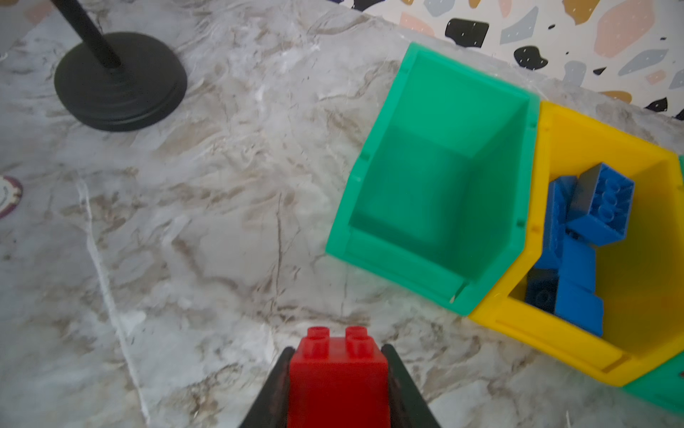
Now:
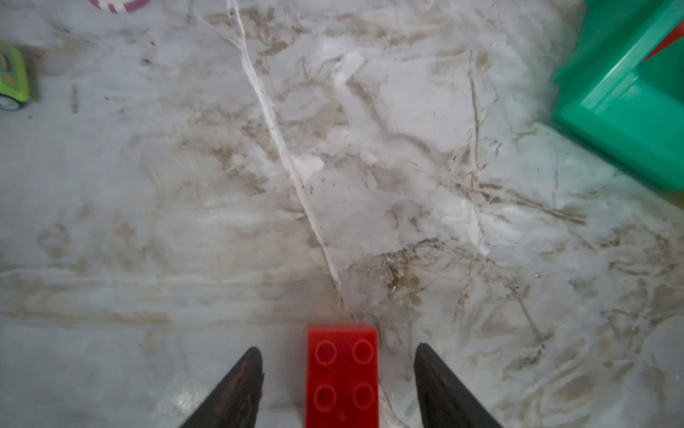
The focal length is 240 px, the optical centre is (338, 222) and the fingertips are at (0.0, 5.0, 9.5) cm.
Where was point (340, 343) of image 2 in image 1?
out of view
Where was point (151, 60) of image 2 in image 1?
[11, 256]
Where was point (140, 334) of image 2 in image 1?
out of view
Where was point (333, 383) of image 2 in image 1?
out of view
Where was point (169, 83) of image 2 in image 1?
[23, 272]
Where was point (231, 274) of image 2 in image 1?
[57, 426]
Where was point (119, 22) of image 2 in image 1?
out of view
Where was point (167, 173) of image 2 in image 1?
[12, 349]
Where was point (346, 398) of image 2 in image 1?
out of view
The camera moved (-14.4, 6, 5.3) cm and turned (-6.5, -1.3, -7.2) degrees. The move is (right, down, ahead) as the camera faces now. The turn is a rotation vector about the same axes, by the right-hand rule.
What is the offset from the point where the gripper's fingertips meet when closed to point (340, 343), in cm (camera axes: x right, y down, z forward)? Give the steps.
Same point in image 1: out of view, so can't triangulate
Depth ≈ 10.6 cm
Right of the camera ≈ 0.1 cm
Down from the camera ≈ 5.0 cm
Offset = (right, down, depth) − fingertips = (0.1, 5.0, 10.6) − (0.0, 5.0, 9.5) = (0.1, 0.0, 1.1) cm
Is that point where the fingertips would close? maybe
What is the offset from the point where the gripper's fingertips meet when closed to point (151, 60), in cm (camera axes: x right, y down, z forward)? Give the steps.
Same point in image 1: (11, 256)
Lens distortion: small, but non-square pixels can throw off triangulation
Depth ≈ 14.3 cm
Right of the camera ≈ -11.1 cm
Down from the camera ≈ -9.1 cm
Offset = (right, down, depth) − fingertips = (-11.1, -9.1, 14.3) − (0.0, 5.0, 9.5) = (-11.1, -14.1, 4.8) cm
Is that point where the fingertips would close? no
